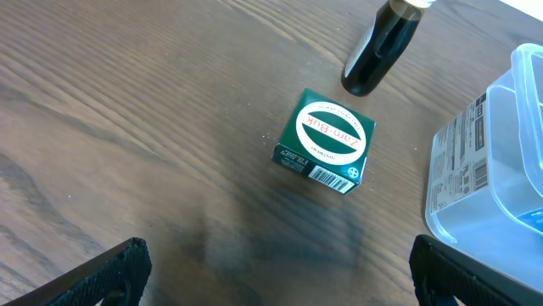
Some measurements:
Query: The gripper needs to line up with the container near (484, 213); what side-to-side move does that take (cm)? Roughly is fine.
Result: right by 13 cm
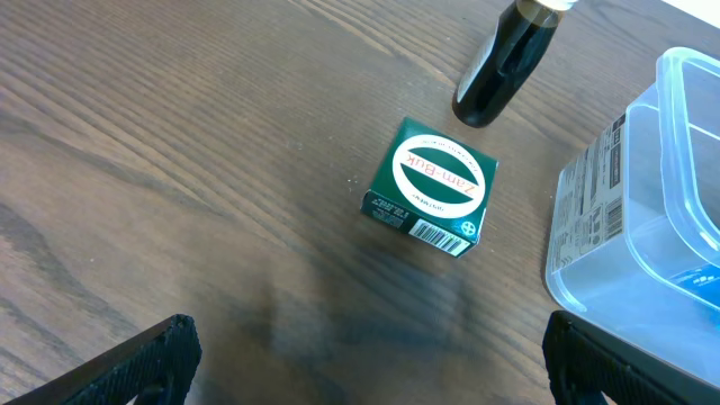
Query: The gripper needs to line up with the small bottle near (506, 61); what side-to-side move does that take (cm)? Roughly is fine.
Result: right by 9 cm
